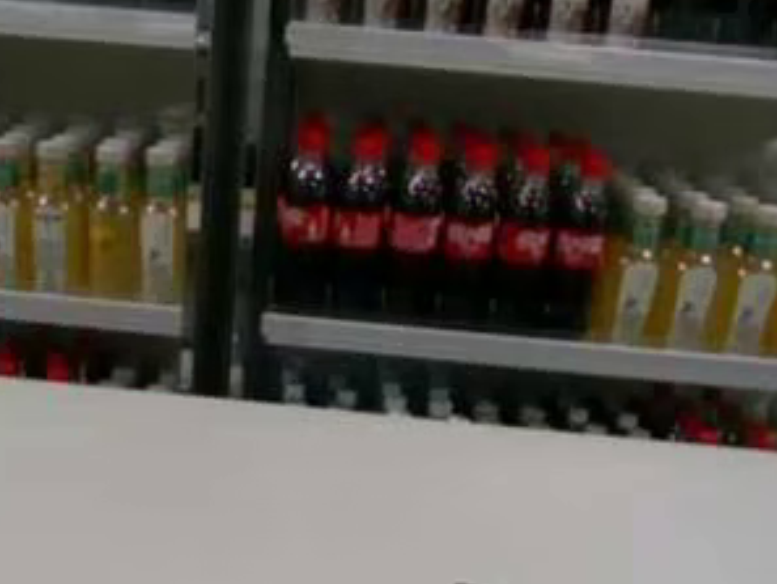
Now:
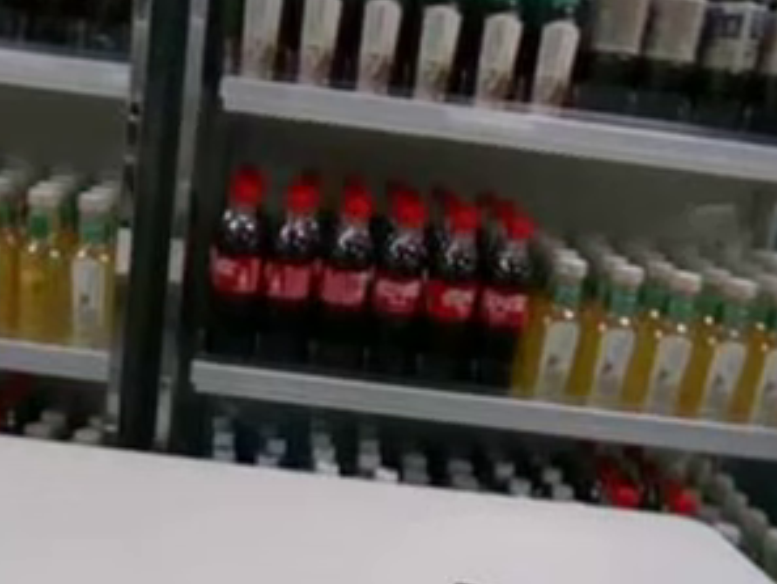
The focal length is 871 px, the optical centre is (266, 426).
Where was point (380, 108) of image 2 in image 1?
[446, 47]
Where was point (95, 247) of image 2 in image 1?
[164, 201]
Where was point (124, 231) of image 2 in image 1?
[194, 186]
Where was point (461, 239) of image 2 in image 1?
[534, 180]
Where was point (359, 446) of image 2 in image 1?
[430, 394]
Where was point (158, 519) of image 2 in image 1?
[252, 463]
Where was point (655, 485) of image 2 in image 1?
[735, 429]
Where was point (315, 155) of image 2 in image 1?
[379, 101]
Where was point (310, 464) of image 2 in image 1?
[380, 414]
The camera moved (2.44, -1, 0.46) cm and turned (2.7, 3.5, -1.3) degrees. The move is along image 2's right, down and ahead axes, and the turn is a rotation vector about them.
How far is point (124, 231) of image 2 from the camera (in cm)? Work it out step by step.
Match in image 1: (194, 186)
Lens distortion: small
With the camera's turn undone = (194, 186) rotated by (-2.7, -3.5, 1.3) degrees = (146, 226)
Shift in x = 146 − 124 = 22 px
Pixels from centre = 146 − 266 = -120 px
Depth = (focal length × move right − pixels from centre × move ahead) / shift = (871 × 2.44 − (-120) × 0.46) / 22 = (2125.24 − (-55.2)) / 22 = 2180.44 / 22 = 99.1 cm
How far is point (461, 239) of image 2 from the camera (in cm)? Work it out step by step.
Match in image 1: (534, 180)
Lens distortion: small
With the camera's turn undone = (534, 180) rotated by (-2.7, -3.5, 1.3) degrees = (479, 233)
Shift in x = 479 − 461 = 18 px
Pixels from centre = 479 − 266 = 213 px
Depth = (focal length × move right − pixels from centre × move ahead) / shift = (871 × 2.44 − 213 × 0.46) / 18 = (2125.24 − 97.98) / 18 = 2027.26 / 18 = 112.6 cm
